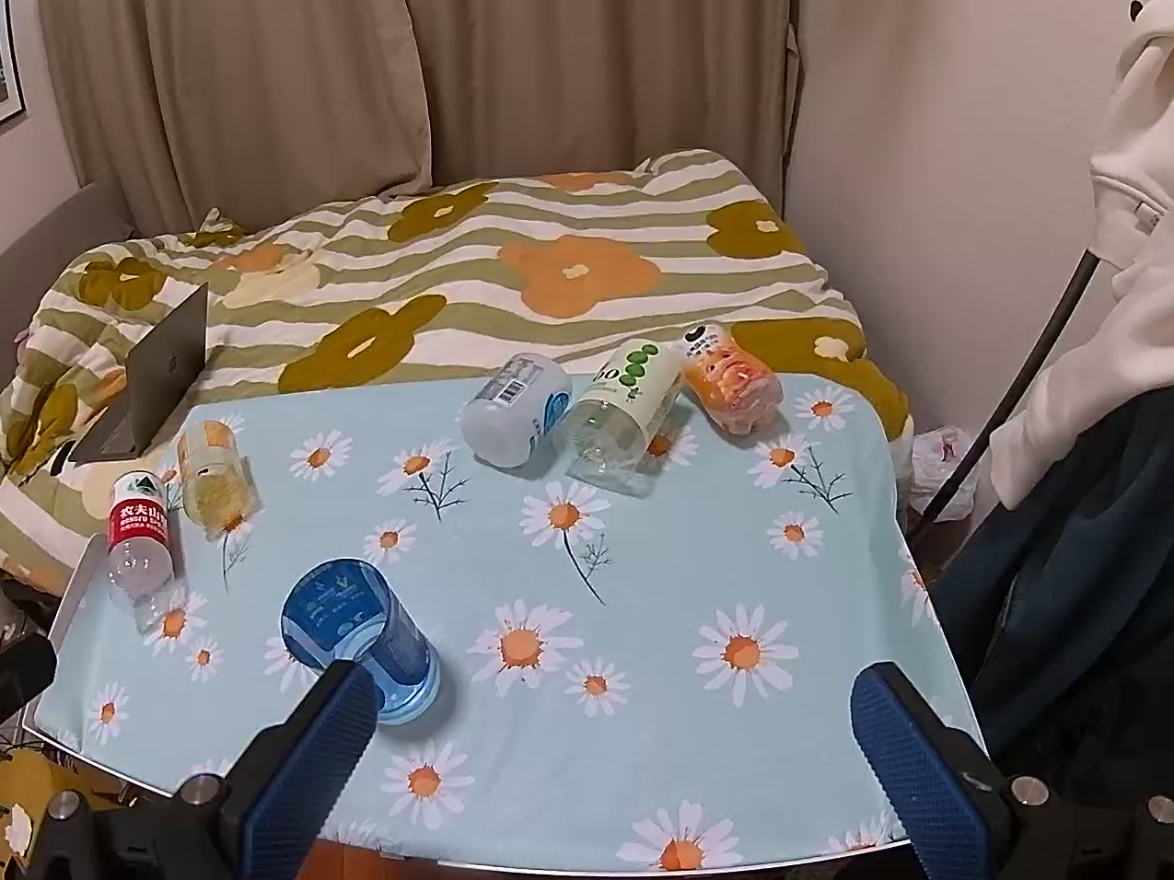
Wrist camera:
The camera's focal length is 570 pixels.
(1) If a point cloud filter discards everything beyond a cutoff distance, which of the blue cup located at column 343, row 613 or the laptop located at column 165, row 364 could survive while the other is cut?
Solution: the blue cup
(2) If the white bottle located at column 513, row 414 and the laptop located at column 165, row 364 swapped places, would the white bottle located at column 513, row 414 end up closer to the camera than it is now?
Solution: no
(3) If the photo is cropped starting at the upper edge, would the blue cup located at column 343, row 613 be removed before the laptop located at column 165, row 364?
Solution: no
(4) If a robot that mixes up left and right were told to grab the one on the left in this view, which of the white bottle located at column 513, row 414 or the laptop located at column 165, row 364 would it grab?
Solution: the white bottle
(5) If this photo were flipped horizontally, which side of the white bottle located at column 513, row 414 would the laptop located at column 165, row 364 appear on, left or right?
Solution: right
